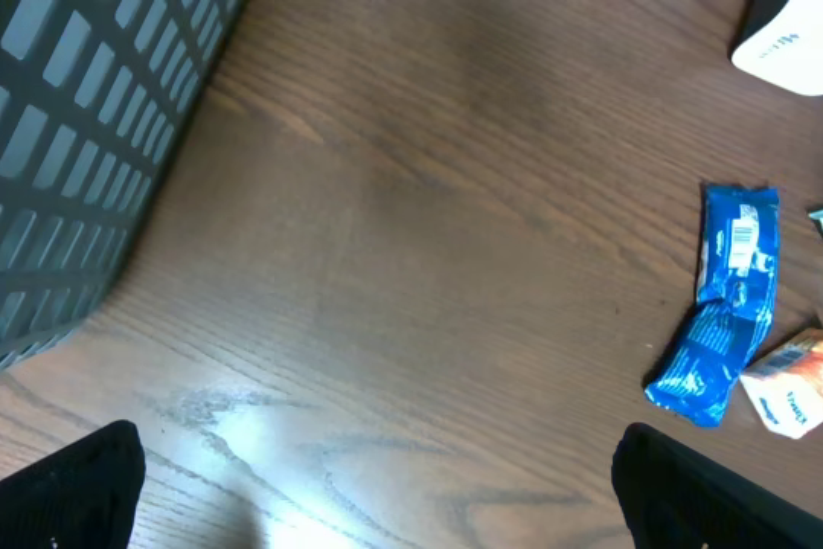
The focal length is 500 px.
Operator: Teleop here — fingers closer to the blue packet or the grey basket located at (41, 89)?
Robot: grey basket
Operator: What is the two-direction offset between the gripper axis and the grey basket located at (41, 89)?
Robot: left by 119 mm; up by 55 mm
